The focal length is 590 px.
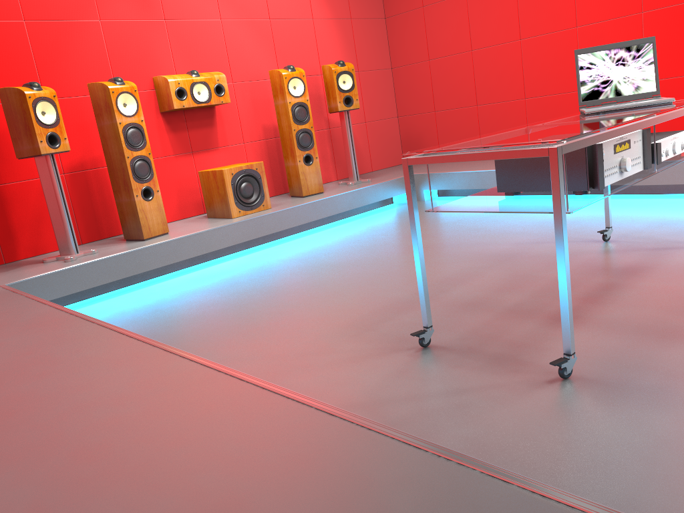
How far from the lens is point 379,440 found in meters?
1.10

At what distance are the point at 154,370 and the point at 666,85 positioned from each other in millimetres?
4343

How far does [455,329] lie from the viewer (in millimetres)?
2239

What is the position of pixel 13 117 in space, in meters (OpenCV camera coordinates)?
(-1.91, -0.80, 3.44)

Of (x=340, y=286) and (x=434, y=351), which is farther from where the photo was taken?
(x=340, y=286)

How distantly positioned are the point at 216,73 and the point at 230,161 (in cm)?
72

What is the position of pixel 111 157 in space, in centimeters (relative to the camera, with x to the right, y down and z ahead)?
(-150, -64, 386)

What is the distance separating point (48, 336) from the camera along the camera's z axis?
2089 mm

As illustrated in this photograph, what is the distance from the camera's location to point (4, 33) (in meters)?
3.76

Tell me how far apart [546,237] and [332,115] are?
114 inches

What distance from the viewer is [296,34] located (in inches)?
210

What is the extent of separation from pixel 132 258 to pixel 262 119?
2031 mm

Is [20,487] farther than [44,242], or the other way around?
[44,242]

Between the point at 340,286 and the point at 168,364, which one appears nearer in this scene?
the point at 168,364

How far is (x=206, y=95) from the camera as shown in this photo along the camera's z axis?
4.51 m

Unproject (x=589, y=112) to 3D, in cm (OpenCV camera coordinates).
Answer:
(104, -60, 249)

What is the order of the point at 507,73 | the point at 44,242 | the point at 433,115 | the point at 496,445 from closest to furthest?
the point at 496,445 < the point at 44,242 < the point at 507,73 < the point at 433,115

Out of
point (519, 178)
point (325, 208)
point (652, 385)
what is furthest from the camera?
point (325, 208)

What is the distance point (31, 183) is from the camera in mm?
3923

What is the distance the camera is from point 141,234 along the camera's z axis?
390cm

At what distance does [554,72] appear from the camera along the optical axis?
4.99 meters

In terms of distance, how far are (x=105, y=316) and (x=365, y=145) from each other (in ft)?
11.5

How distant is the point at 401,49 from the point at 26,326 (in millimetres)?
4837
